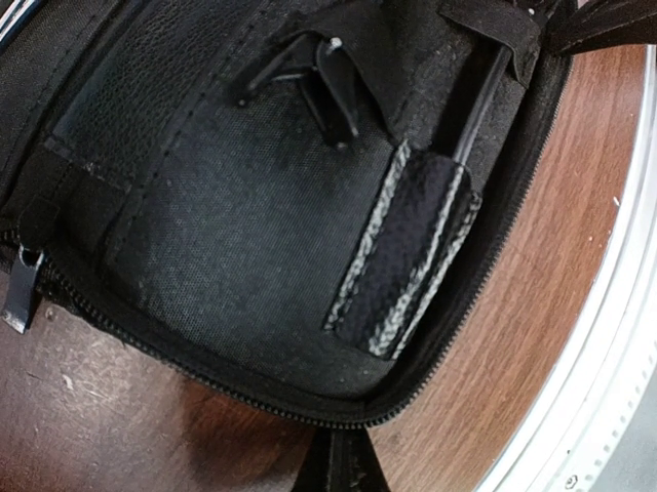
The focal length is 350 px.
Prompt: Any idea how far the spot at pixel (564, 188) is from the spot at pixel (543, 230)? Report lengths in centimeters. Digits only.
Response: 2.2

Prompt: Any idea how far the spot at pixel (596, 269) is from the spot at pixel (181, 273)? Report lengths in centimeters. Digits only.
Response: 16.5

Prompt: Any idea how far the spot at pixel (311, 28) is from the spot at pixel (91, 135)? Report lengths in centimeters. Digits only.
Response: 5.7

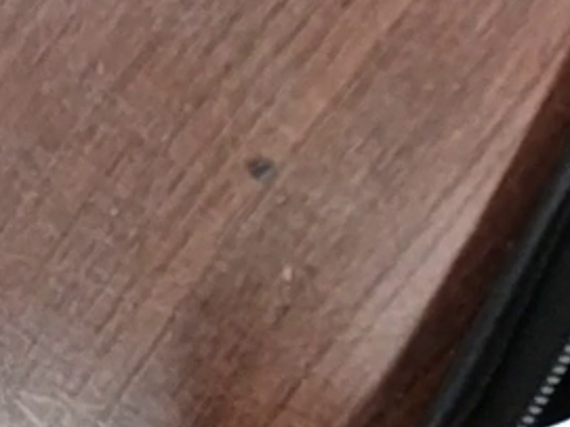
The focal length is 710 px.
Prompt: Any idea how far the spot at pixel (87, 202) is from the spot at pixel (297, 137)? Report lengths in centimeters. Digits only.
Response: 3.5

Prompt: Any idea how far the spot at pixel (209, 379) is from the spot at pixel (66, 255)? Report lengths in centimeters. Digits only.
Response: 3.0

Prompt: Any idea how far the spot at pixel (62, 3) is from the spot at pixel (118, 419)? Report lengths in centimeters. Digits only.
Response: 6.7

